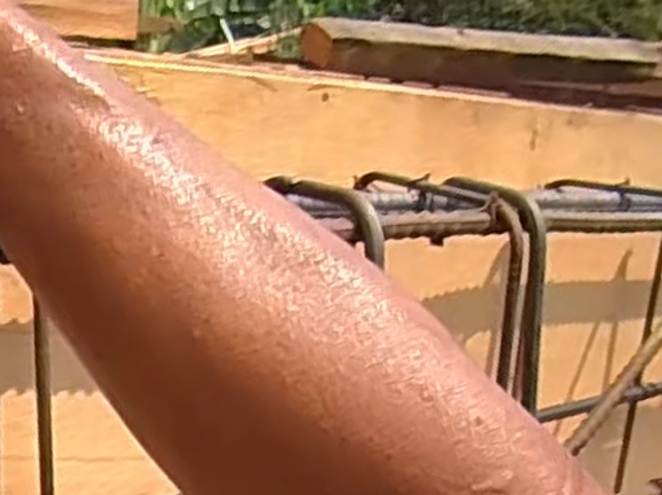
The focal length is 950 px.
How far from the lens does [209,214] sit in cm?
24.2

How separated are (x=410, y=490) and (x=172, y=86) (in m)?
0.321

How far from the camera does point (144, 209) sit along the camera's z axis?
23.7 centimetres

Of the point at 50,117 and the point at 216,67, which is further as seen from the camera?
the point at 216,67

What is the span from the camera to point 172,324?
23.3 cm

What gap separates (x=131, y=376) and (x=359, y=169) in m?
0.355

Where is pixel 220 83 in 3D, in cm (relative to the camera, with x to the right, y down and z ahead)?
(-6.0, -8.8, 50.8)

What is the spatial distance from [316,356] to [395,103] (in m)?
0.399

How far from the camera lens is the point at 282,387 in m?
0.229

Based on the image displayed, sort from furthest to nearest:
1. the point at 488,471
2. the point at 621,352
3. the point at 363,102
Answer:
the point at 621,352 → the point at 363,102 → the point at 488,471

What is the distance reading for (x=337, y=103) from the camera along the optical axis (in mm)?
570

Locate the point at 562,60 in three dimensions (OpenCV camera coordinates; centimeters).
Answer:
(17.1, -13.9, 71.1)

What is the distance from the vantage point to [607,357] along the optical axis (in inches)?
32.56

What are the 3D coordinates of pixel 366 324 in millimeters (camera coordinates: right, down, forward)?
(9, 19, 236)

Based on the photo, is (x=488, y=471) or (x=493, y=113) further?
(x=493, y=113)

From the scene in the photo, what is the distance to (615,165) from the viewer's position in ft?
2.541

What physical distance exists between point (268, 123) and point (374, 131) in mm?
85

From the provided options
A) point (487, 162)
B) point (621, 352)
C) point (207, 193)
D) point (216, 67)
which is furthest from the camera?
point (621, 352)

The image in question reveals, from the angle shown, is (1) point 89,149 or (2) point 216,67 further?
(2) point 216,67

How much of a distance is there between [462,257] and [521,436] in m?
0.434

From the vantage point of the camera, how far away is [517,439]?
22.9 cm

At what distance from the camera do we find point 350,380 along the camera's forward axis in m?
0.228

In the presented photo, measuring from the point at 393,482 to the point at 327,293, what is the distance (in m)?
0.049
